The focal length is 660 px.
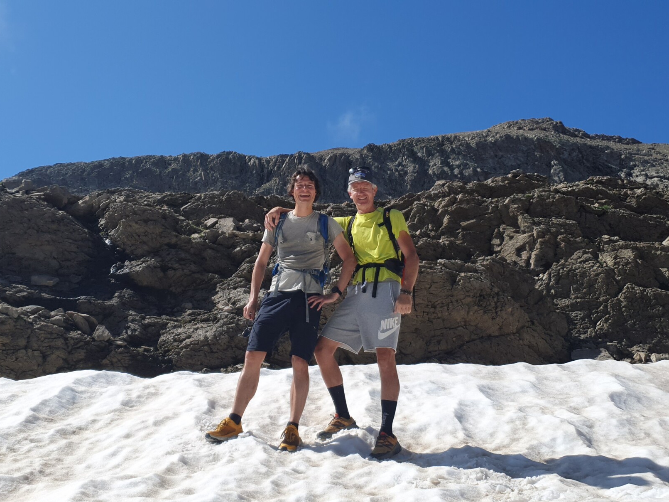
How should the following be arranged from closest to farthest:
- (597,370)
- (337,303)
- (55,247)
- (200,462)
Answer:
1. (200,462)
2. (597,370)
3. (337,303)
4. (55,247)

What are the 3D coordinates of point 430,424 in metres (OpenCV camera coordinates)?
(0.76, 1.38, 5.28)

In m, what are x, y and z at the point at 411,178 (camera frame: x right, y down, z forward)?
(6.02, -5.68, 52.18)

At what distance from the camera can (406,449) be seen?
475 centimetres

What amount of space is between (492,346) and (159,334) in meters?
5.26

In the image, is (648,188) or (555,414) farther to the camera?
(648,188)

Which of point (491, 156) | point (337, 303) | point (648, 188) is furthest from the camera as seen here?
point (491, 156)

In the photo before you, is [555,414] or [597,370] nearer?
[555,414]

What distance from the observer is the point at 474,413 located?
216 inches

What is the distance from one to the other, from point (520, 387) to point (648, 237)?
8.02m

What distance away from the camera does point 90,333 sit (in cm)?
1029

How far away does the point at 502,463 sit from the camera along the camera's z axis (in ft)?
14.5

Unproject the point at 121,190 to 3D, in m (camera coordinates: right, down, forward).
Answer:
(-5.75, -1.63, 17.55)

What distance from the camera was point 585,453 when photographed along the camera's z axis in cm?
463

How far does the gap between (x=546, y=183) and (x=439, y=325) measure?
7.47 metres

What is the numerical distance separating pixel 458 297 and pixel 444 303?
0.23 metres

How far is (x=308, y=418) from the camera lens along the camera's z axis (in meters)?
5.47

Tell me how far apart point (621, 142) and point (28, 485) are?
72.0 m

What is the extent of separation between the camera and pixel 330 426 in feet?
16.1

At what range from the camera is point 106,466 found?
4365 millimetres

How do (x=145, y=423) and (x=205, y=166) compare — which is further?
(x=205, y=166)

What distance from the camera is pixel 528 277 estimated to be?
1123 cm

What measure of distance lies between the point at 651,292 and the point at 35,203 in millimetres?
11669
